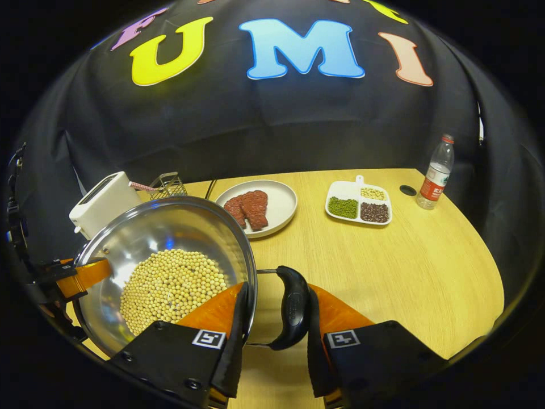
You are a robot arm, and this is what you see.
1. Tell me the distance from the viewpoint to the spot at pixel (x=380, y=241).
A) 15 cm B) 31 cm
B)
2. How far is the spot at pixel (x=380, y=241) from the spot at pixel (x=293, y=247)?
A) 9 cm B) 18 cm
B)
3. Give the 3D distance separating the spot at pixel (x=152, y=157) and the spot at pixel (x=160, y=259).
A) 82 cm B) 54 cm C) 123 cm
B)
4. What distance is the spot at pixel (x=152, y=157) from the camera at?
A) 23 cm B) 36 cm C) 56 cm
C)
